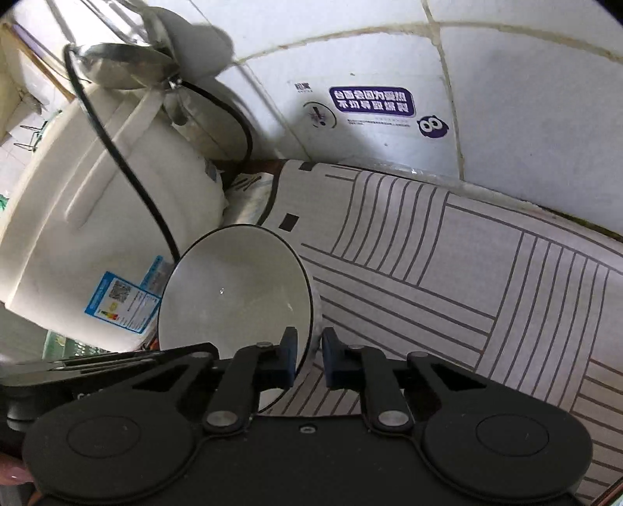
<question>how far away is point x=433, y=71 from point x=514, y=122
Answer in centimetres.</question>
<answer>5.7</answer>
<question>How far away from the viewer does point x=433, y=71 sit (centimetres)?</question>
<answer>12.6</answer>
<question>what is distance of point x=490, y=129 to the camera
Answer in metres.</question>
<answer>0.140</answer>
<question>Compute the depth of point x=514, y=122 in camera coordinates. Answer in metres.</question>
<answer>0.122</answer>
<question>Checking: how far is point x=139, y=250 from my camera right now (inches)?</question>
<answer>8.4</answer>
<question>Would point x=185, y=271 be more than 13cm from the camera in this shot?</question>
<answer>yes</answer>
